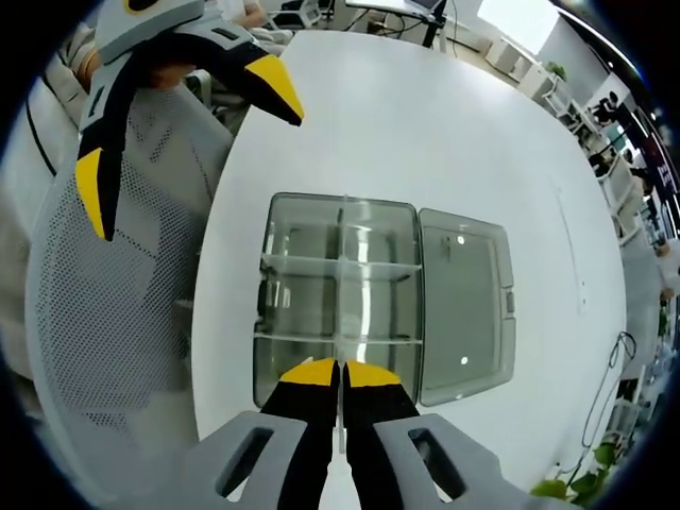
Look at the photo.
- Between pixel <367, 332> and pixel <405, 332>, how far is it? [centimetres] Roughly is fine. Just the number.
= 3
- how far is it pixel <199, 332> to pixel <248, 269>
[centimetres] Roughly is fine. Just the number.
= 8
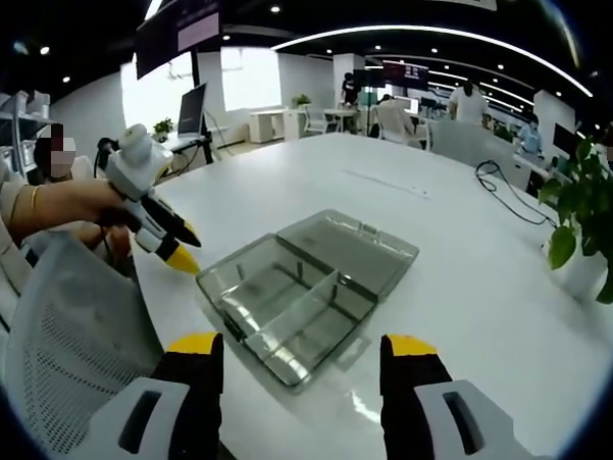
- Between pixel <311, 88> and pixel <374, 132>, how far is it? [centimetres] Roughly is fine. Just the number.
= 270
- how far is it pixel <331, 130> to pixel <126, 295>
[centimetres] Roughly is fine. Just the number.
= 379
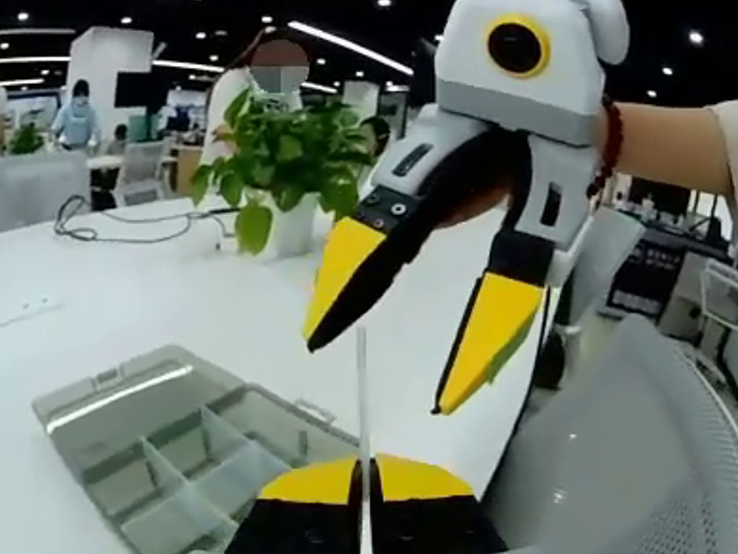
- Between pixel <232, 118> and pixel <484, 313>, how far is it? [centimetres] Roughly is fine. Just the number.
= 74
- how far is it pixel <570, 300> to pixel <682, 448>
[centimetres] Roughly is fine. Just the number.
= 121
